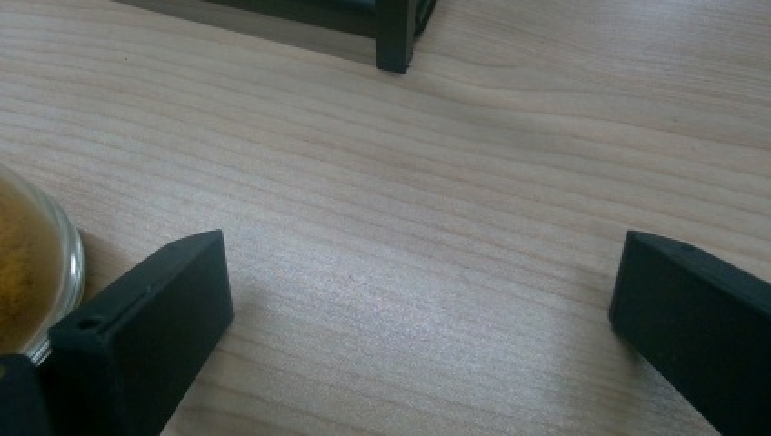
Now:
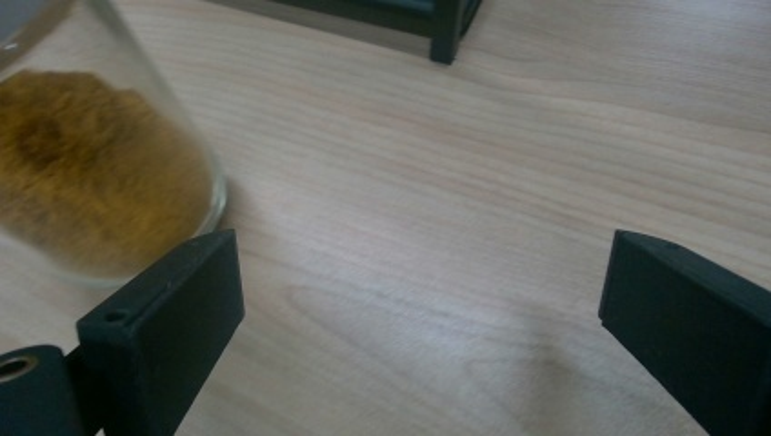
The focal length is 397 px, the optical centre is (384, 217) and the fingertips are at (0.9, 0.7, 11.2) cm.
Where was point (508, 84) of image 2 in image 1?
[478, 97]
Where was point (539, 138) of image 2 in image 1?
[522, 169]
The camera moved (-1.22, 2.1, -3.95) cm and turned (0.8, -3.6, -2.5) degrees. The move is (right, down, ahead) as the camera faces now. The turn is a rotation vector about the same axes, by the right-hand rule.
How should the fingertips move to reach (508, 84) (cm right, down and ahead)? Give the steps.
In image 1: (478, 97)
Lens distortion: small
Without the rotation = (478, 97) rotated by (-0.8, 3.6, 2.5) degrees = (509, 106)
Disparity in y = 106 − 84 = 22 px
Pixels from centre = 106 − 217 = -111 px
Depth = (focal length × move down − pixels from centre × move ahead) ÷ disparity = (397 × 2.1 − (-111) × (-3.95)) ÷ 22 = (833.7 − 438.45) ÷ 22 = 395.25 ÷ 22 = 18.0 cm
Right of the camera = (x − centre x) × depth ÷ focal length = (508 − 384) × 18.0 ÷ 397 = 5.6 cm
Down from the camera = (y − centre y) × depth ÷ focal length = (84 − 217) × 18.0 ÷ 397 = -6.0 cm
Offset = (right, down, depth) − fingertips = (5.6, -6.0, 18.0) − (0.9, 0.7, 11.2) = (4.7, -6.7, 6.8) cm
Between the fingers? no
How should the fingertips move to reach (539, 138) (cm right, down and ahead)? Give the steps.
In image 1: (522, 169)
Lens distortion: small
Without the rotation = (522, 169) rotated by (-0.8, 3.6, 2.5) degrees = (552, 180)
Disparity in y = 180 − 138 = 42 px
Pixels from centre = 180 − 217 = -37 px
Depth = (focal length × move down − pixels from centre × move ahead) ÷ disparity = (397 × 2.1 − (-37) × (-3.95)) ÷ 42 = (833.7 − 146.15) ÷ 42 = 687.55 ÷ 42 = 16.4 cm
Right of the camera = (x − centre x) × depth ÷ focal length = (539 − 384) × 16.4 ÷ 397 = 6.4 cm
Down from the camera = (y − centre y) × depth ÷ focal length = (138 − 217) × 16.4 ÷ 397 = -3.3 cm
Offset = (right, down, depth) − fingertips = (6.4, -3.3, 16.4) − (0.9, 0.7, 11.2) = (5.5, -4.0, 5.2) cm
Between the fingers? no
